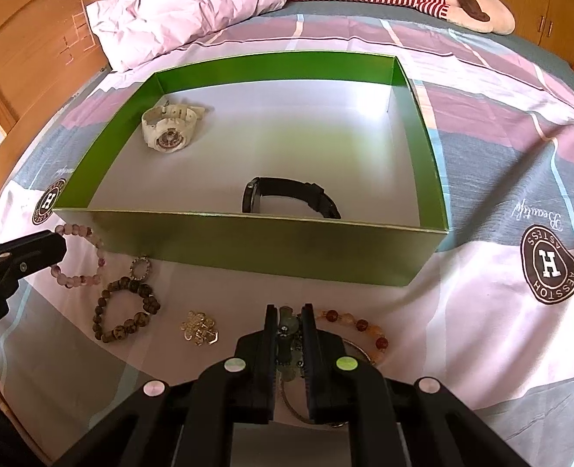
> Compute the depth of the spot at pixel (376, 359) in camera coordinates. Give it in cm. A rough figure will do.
15cm.
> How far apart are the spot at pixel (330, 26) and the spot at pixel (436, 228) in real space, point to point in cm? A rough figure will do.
57cm.
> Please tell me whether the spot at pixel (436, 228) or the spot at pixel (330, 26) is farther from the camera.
The spot at pixel (330, 26).
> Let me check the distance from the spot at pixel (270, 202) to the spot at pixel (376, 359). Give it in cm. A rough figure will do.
14cm.
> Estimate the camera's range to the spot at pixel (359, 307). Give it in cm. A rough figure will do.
17cm.
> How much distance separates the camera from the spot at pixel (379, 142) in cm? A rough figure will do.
24cm.
